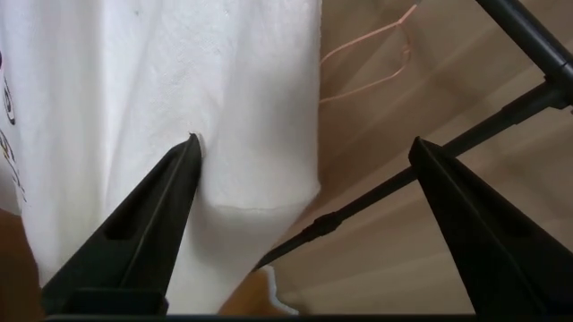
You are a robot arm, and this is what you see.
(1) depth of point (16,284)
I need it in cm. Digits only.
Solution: 83.9
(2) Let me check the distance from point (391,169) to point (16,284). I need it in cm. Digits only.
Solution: 113.5
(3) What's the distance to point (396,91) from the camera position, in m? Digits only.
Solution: 0.662
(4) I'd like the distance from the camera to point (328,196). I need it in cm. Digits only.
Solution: 91.4
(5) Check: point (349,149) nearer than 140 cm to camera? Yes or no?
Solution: yes
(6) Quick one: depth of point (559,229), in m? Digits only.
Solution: 0.518
